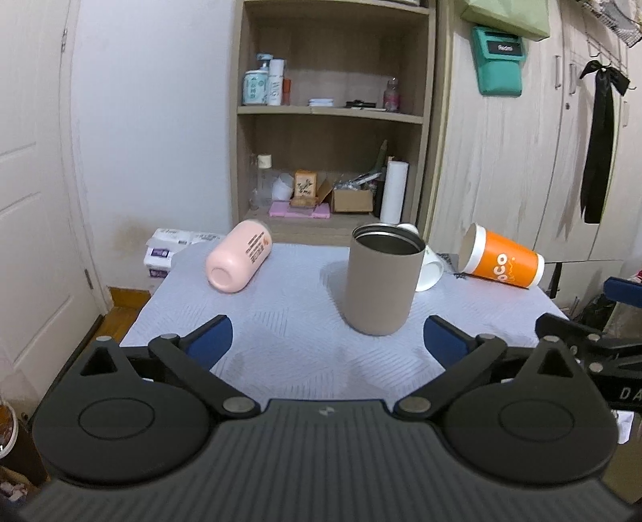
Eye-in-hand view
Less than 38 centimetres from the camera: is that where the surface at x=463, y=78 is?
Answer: no
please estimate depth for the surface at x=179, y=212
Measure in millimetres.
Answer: ~1120 millimetres
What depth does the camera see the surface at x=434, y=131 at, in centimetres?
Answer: ~66.4 centimetres
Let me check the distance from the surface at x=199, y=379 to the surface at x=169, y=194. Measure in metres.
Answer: ~1.204 metres
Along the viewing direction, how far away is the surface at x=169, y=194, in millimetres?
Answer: ~1085 millimetres
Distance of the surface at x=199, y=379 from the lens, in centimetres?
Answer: ~6.9 centimetres
